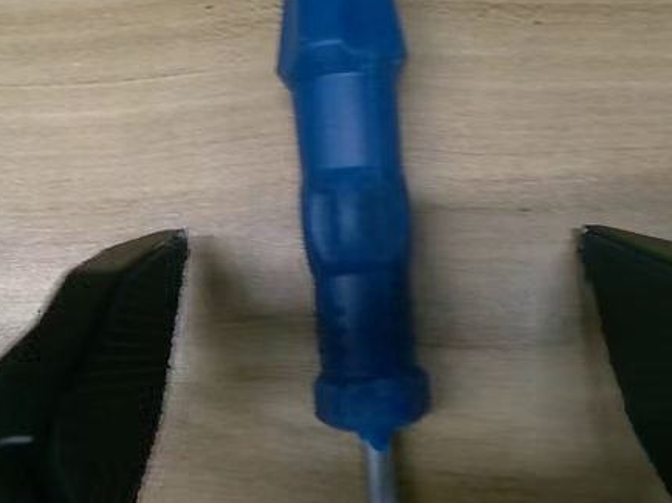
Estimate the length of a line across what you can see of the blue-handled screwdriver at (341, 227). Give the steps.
Physical span ~ 1.7 cm
Opposite edges: (303, 230), (409, 222)
Span in the image = sqrt((409 - 303)**2 + (230 - 222)**2) = 106 px
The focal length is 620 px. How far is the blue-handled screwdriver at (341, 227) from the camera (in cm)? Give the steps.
Distance from the camera = focal length * physical span / span in the image = 620 * 1.7 / 106 = 9.9 cm
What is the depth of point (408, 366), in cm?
9.6
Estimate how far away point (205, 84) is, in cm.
12.0
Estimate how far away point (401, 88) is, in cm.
11.6
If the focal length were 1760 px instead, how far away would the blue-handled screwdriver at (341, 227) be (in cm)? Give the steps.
Distance from the camera = focal length * physical span / span in the image = 1760 * 1.7 / 106 = 28.2 cm
